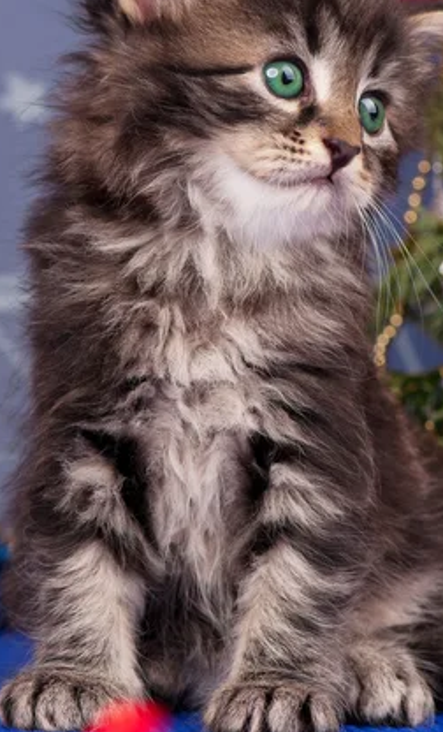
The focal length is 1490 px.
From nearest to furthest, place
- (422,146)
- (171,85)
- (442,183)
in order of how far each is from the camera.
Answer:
1. (171,85)
2. (422,146)
3. (442,183)

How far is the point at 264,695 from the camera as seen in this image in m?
1.59

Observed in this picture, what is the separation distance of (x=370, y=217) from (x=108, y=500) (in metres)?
0.46

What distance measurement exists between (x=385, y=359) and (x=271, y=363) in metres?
1.32

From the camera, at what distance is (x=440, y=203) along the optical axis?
106 inches

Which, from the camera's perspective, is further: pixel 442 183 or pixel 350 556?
pixel 442 183

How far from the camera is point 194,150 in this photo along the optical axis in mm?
1660

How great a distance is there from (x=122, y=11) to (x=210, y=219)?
273mm

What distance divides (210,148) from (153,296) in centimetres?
18

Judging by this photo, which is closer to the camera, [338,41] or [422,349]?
[338,41]

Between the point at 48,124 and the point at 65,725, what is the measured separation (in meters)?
0.73

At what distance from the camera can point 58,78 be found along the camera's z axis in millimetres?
1887

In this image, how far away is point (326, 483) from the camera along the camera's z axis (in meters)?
1.68

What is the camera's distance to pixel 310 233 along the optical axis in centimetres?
172

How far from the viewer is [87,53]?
179cm

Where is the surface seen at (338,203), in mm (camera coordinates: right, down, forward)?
(132, -183, 1676)

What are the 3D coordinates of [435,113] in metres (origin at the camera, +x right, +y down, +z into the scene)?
(0.38, -0.45, 2.63)

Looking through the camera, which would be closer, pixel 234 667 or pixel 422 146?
pixel 234 667

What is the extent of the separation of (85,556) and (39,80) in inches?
65.3

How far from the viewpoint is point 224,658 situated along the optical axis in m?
1.76

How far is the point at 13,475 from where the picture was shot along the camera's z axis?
6.00ft

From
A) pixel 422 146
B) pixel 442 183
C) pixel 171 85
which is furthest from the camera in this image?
pixel 442 183

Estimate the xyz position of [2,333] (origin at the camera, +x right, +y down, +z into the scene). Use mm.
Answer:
(-452, -67, 3078)
